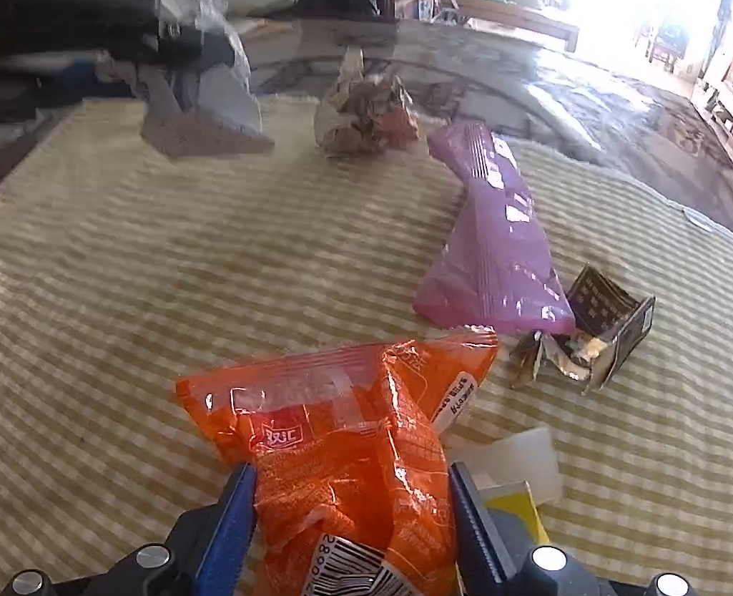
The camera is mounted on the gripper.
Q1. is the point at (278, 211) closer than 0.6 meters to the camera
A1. Yes

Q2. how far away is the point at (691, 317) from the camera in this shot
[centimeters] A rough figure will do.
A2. Around 21 centimeters

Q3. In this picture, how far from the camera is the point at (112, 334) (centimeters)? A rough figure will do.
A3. Around 20 centimeters

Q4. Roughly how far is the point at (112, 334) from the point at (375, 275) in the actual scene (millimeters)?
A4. Around 138 millimeters

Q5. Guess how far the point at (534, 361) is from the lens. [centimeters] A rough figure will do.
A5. Around 18 centimeters

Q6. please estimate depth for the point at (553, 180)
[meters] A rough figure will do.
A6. Around 0.29 meters

